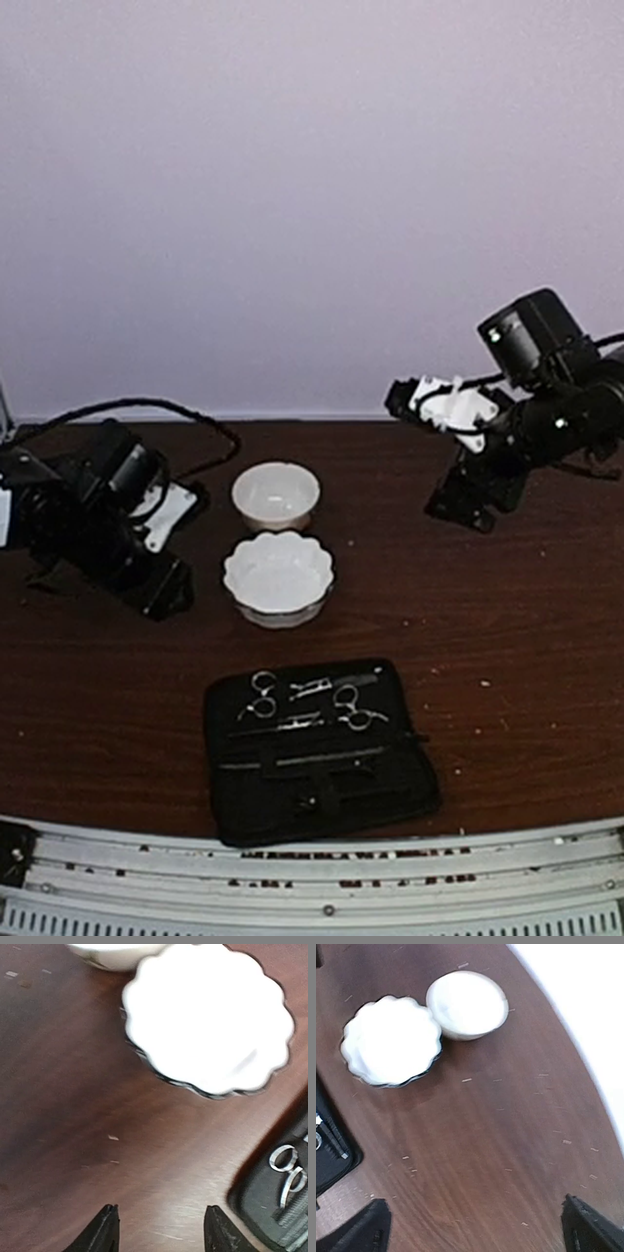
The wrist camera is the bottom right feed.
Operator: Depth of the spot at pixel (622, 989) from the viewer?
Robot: Around 12.5 inches
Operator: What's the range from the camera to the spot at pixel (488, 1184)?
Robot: Around 12.5 inches
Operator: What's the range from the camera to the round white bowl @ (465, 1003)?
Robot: Around 11.8 inches
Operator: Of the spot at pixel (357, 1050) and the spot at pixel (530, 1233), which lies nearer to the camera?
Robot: The spot at pixel (357, 1050)
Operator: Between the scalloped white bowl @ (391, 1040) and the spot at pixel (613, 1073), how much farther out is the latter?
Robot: Around 5.7 inches
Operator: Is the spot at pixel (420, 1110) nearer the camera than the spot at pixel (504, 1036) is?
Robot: Yes
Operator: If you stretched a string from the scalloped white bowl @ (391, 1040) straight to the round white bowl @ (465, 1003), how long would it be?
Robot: Around 4.7 inches
